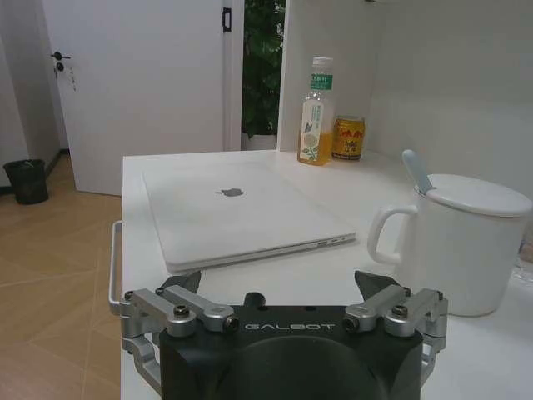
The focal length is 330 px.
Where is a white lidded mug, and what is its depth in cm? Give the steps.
Location: (466, 242)
Edges: (379, 212), (513, 264)
Size in pixels = sqrt((513 - 379)^2 + (264 - 212)^2) = 144 px
Real size: about 11.0 cm
Depth = focal length * real size / size in pixels = 330 * 11.0 / 144 = 25.2 cm
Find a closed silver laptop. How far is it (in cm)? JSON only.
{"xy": [242, 212], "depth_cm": 40.6}
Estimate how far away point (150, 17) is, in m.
1.913
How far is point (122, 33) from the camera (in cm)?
193.8
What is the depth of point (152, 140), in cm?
221.7
